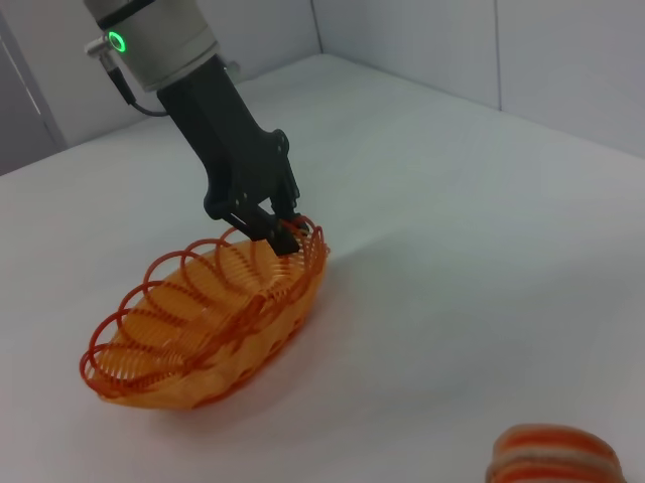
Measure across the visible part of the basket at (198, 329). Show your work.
Actual size ≈ 17.5 cm
Edges: (120, 403), (305, 218)
Size in pixels = √((305 - 120)² + (403 - 218)²) = 262 px
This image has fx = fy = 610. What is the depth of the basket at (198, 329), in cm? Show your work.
Distance from the camera = focal length × actual size / size in pixels = 610 × 17.5 / 262 = 40.7 cm
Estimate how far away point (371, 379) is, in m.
0.367
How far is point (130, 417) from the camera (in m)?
0.385
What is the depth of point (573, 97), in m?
0.537
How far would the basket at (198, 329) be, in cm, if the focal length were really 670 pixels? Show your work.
Distance from the camera = focal length × actual size / size in pixels = 670 × 17.5 / 262 = 44.8 cm
